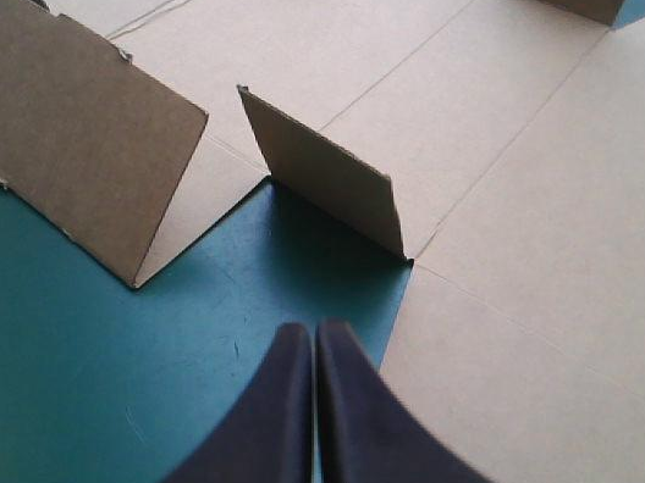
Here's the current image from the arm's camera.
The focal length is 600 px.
distance camera the surface at (x=445, y=112)
(Unit: mm) Use a full sentence.
The distance from the camera to the surface at (x=445, y=112) comes out to 397 millimetres.
Find the distance between the surface at (x=60, y=143) and the camera. (Unit: mm) Use a full sentence.
In this image, the depth of the surface at (x=60, y=143) is roughly 325 millimetres.
Distance from camera: which is greater, the surface at (x=116, y=354) or the surface at (x=579, y=206)? Use a full sentence.
Between the surface at (x=116, y=354) and the surface at (x=579, y=206), the object deeper in the scene is the surface at (x=579, y=206).
The surface at (x=298, y=3) — depth (mm)? Use a full sentence.
The camera is separated from the surface at (x=298, y=3) by 463 millimetres.
What distance is the surface at (x=561, y=368) from the camera at (mm)? Use a full sentence.
From the lens, the surface at (x=561, y=368) is about 296 millimetres away.
